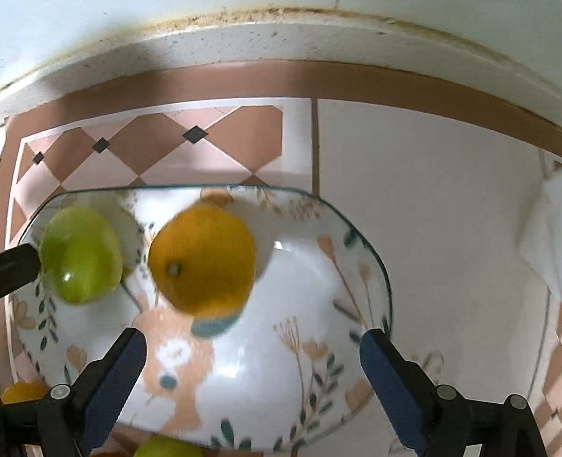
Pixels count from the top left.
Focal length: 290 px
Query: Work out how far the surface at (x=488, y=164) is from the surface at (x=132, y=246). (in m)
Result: approx. 0.273m
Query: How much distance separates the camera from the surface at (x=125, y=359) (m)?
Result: approx. 0.081m
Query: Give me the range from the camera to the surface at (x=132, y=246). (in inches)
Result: approx. 6.8in
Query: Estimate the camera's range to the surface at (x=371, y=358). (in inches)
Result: approx. 3.9in
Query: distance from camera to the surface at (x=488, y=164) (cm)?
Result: approx. 18.3cm
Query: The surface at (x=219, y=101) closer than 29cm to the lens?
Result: yep
